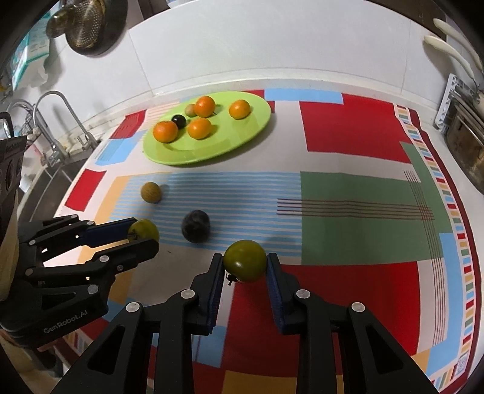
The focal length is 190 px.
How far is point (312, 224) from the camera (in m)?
0.169
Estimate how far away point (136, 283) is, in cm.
15.9
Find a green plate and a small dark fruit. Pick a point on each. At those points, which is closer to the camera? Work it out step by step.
Green plate: at (230, 133), depth ~ 25.8 cm
Small dark fruit: at (195, 225), depth ~ 15.8 cm
Depths: 15.8 < 25.8
Closer: small dark fruit
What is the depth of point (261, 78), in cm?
30.2
